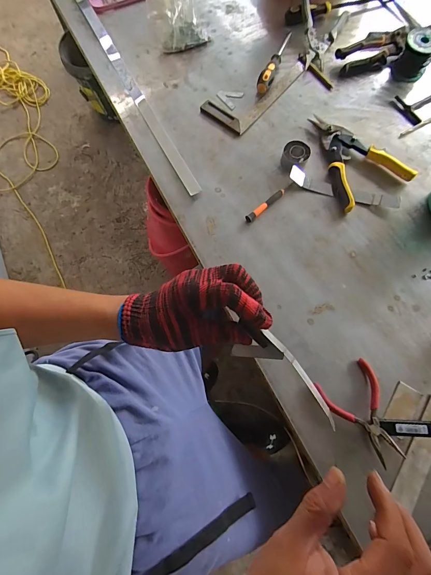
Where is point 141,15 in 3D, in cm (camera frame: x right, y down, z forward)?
(-18.4, -67.2, 76.4)

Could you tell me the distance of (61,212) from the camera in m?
1.500

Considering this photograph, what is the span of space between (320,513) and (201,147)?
2.097ft

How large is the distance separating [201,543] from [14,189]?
5.505 ft

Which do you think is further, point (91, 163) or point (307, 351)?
point (91, 163)

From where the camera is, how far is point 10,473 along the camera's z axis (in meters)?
0.240

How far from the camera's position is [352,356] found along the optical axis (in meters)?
0.528

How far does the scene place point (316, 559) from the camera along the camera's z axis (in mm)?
214

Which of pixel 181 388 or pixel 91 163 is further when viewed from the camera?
pixel 91 163

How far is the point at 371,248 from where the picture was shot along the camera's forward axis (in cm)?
58.6

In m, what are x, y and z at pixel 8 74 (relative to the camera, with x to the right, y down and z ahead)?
(-1.123, -1.151, 1.674)

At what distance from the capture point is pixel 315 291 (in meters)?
0.562

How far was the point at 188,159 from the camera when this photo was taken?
0.652 m

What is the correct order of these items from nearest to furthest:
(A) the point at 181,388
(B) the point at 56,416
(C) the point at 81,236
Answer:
1. (B) the point at 56,416
2. (A) the point at 181,388
3. (C) the point at 81,236

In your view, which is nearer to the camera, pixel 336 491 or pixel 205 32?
pixel 336 491

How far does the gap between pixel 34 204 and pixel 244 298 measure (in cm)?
158.0

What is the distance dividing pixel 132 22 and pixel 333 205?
678mm

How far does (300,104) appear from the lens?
27.14 inches

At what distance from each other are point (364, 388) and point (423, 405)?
9.8 centimetres

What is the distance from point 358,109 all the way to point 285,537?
772mm

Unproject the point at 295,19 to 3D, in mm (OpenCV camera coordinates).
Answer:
(191, -638, 737)

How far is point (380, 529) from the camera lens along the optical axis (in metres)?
0.208

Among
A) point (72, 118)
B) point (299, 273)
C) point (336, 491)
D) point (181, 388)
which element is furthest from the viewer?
point (72, 118)
